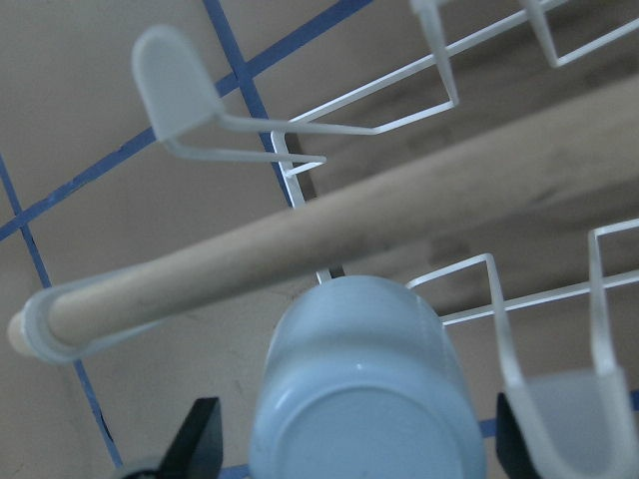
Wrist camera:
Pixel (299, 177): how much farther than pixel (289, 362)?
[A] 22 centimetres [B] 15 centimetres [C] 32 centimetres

B

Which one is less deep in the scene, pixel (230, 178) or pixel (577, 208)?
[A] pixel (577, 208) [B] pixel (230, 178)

A

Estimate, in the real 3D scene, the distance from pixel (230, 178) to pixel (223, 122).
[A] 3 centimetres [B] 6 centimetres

A

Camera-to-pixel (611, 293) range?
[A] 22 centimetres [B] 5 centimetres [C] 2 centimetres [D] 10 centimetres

A

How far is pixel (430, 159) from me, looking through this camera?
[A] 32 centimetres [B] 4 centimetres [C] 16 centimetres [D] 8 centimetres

D

